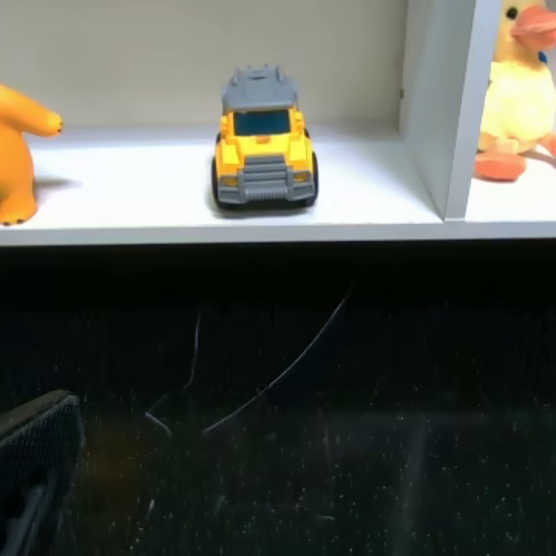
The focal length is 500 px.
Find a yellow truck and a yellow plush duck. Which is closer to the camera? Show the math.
Yellow truck: pixel (266, 170), depth ≈ 28.2 cm
Yellow plush duck: pixel (533, 28), depth ≈ 31.7 cm
Comparison: 28.2 < 31.7
Closer to the camera: yellow truck
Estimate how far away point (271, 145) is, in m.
0.283
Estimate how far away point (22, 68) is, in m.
0.434
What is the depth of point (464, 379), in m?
0.317
